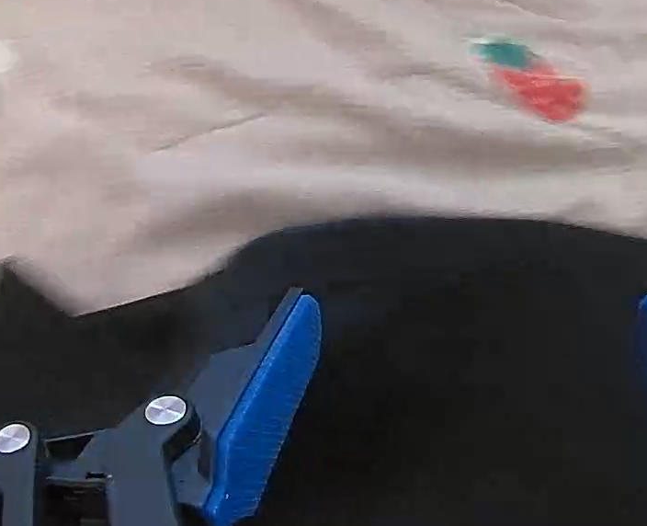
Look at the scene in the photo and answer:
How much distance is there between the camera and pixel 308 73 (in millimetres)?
268

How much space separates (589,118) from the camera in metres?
0.27

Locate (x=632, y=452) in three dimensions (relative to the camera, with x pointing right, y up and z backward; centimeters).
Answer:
(10.4, -7.3, -17.4)

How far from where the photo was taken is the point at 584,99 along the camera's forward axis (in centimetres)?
27.1

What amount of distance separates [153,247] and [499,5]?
0.812 feet

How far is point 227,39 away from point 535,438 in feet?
0.78

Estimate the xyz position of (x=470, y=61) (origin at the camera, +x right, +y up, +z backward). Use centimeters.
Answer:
(7.5, 10.6, -27.7)

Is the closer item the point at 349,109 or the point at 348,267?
the point at 348,267

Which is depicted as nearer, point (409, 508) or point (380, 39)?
point (409, 508)

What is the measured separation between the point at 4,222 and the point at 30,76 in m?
0.08

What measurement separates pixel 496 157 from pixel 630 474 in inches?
6.18

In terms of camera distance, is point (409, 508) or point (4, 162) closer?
point (409, 508)

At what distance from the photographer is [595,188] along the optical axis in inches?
9.93

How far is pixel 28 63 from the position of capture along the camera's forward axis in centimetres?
26.5

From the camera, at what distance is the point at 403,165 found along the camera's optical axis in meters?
0.25

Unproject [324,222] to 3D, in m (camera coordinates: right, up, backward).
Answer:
(0.001, 0.017, -0.238)

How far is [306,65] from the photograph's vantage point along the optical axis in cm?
27.1

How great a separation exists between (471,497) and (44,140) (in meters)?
0.23

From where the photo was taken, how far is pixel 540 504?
167 millimetres

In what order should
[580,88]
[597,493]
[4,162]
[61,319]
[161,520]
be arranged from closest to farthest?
[161,520]
[597,493]
[61,319]
[4,162]
[580,88]

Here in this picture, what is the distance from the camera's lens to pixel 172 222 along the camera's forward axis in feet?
0.76

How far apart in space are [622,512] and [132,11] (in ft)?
1.09

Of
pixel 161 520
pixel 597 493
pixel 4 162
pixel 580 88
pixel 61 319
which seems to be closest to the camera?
pixel 161 520
